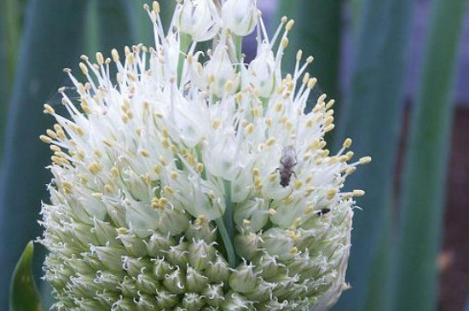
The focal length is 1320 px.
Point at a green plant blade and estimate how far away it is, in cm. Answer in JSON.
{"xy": [24, 285], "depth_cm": 20.9}
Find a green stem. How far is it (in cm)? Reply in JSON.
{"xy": [228, 227], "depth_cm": 21.2}
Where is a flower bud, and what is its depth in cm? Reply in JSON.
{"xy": [263, 71], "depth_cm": 21.5}
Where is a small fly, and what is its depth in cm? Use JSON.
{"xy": [286, 165], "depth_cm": 21.0}
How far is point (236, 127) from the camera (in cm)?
21.6
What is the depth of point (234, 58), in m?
0.216
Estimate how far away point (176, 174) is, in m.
0.206
